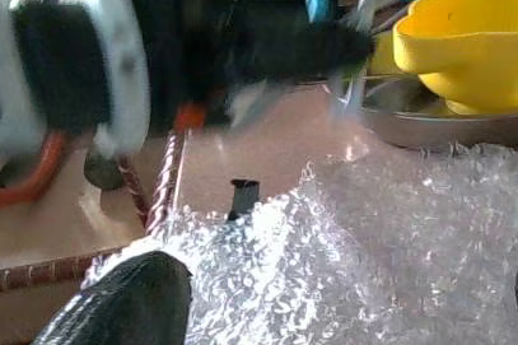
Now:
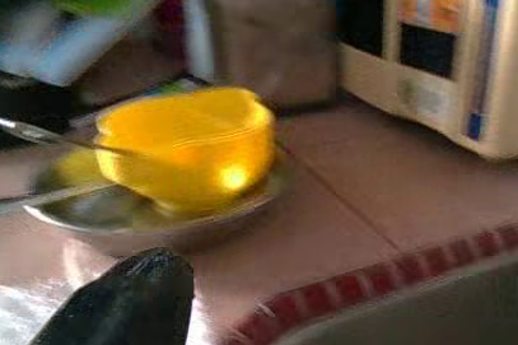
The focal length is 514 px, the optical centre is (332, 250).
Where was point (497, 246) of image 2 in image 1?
out of view
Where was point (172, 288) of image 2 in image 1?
on the gripper
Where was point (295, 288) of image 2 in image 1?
out of view
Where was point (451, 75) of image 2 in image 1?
out of view
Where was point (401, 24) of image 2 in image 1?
out of view
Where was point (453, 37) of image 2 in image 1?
out of view
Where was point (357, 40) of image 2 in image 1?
out of view
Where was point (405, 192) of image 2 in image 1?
out of view
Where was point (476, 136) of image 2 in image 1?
out of view
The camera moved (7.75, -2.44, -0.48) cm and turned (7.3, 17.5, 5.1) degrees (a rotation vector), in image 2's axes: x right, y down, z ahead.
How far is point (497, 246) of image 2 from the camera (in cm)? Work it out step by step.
In image 1: out of view, so can't triangulate
Depth by eye ≈ 31.5 cm
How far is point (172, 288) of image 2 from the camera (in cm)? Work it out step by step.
In image 1: it moves with the camera, so can't triangulate
Depth by eye ≈ 9.2 cm
